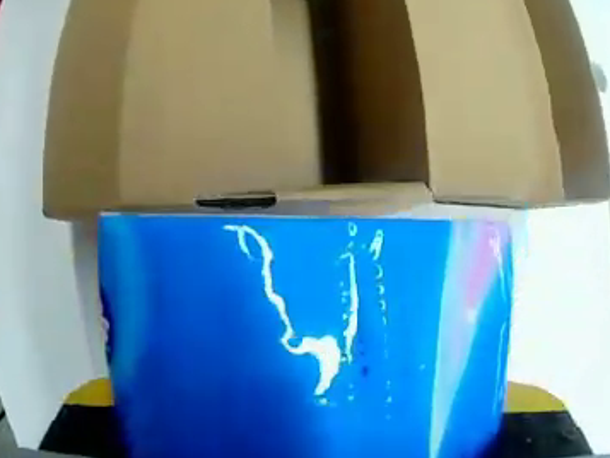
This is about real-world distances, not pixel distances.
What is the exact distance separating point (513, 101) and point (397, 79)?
0.266ft

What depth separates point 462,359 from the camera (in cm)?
6.7

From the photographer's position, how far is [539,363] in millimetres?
258

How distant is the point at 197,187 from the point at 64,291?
0.372 feet

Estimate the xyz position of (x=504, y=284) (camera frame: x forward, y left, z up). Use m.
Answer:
(0.075, -0.047, -0.013)

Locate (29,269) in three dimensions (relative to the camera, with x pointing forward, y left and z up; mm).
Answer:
(187, 183, -28)

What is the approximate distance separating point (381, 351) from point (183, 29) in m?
0.232

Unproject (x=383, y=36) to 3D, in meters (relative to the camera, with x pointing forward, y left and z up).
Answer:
(0.163, -0.041, 0.099)

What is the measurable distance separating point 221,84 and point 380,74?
0.328 ft

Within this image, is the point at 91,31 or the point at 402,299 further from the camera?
the point at 91,31

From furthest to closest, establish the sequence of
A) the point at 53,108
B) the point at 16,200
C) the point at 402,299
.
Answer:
the point at 16,200 → the point at 53,108 → the point at 402,299

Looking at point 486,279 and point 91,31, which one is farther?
point 91,31

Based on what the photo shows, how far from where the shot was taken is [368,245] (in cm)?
6.7

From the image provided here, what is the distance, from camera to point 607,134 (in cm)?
17.8

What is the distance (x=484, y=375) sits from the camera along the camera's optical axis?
69 mm

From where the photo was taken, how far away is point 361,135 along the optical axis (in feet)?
0.678

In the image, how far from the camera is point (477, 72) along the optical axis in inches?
6.22

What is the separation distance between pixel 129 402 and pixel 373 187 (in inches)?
4.43

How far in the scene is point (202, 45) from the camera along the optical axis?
8.19 inches

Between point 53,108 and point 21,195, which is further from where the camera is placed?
point 21,195

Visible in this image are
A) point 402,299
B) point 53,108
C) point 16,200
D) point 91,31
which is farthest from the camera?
point 16,200

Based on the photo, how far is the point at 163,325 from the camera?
0.191 feet

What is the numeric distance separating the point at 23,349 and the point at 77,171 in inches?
5.93
